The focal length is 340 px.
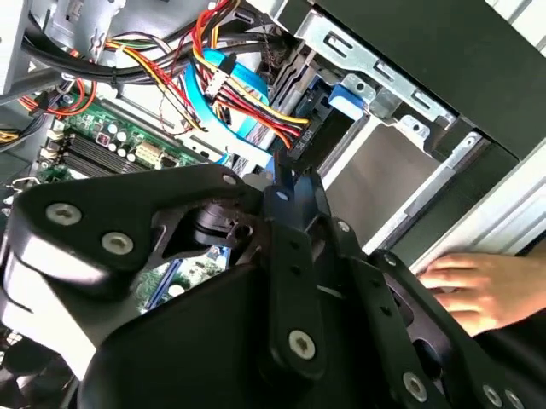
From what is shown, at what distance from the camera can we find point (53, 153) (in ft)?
0.980

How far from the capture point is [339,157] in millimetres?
177

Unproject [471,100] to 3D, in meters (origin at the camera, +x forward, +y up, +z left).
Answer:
(0.145, 0.044, -0.087)

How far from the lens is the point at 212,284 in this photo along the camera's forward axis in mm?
78

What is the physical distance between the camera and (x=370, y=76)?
0.144 m

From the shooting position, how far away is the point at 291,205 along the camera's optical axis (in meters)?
0.119

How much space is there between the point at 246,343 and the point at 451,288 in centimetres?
40.7

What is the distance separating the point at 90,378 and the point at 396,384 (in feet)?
0.179

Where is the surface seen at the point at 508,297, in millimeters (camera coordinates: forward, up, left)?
(379, -108, -268)

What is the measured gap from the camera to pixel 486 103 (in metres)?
0.145

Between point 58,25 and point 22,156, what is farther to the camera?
point 22,156

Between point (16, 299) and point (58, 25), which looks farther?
point (58, 25)

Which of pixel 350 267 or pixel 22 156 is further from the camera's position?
pixel 22 156

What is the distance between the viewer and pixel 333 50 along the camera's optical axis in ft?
0.454

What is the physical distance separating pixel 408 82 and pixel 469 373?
0.373 feet

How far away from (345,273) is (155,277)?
34.3 cm

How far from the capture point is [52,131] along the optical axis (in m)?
0.287

